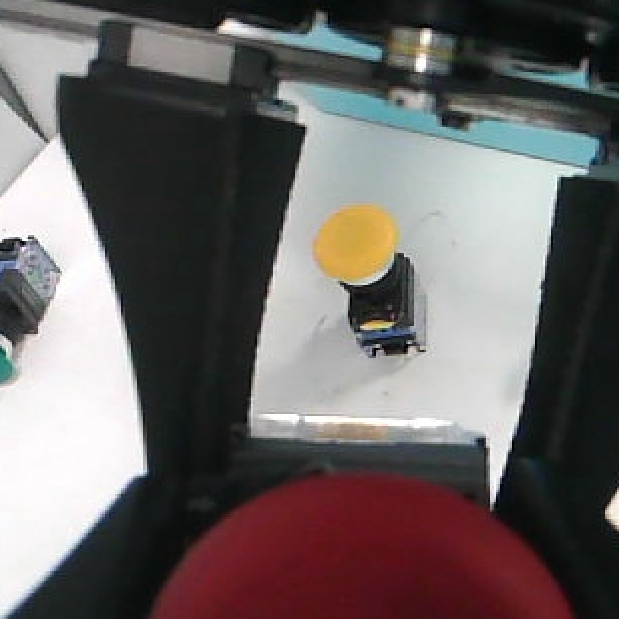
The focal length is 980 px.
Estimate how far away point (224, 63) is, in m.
0.11
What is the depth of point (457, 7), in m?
0.11
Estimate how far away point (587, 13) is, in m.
0.10
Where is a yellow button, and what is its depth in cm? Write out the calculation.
Pixel: (356, 244)
Endpoints: (314, 244), (396, 244)
Span in pixels = 396 − 314 = 82 px
Real span ≈ 3.5 cm
Distance from the camera = focal length × real span ÷ span in pixels = 980 × 3.5 ÷ 82 = 41.8 cm
